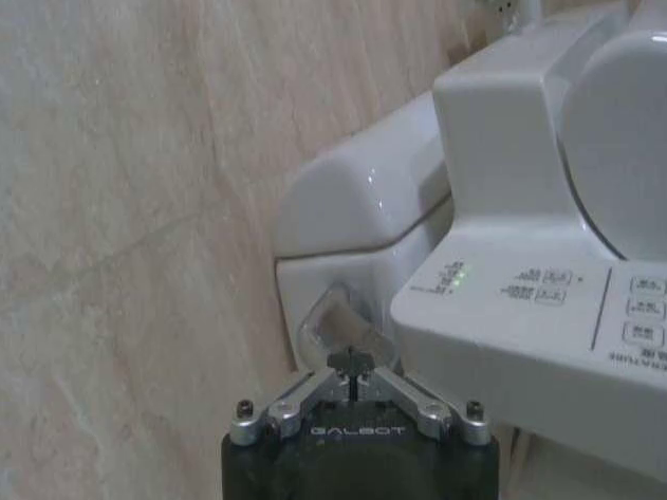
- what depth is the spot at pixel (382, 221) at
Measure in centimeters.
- The depth is 28.5 centimeters.
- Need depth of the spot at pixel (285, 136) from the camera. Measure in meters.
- About 0.370 meters.
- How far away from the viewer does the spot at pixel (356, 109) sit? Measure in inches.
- Roughly 18.1 inches from the viewpoint.
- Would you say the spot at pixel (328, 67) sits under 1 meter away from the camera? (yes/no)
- Yes.
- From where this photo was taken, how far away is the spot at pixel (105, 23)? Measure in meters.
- Depth: 0.259 meters.
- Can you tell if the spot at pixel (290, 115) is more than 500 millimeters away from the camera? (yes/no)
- No.
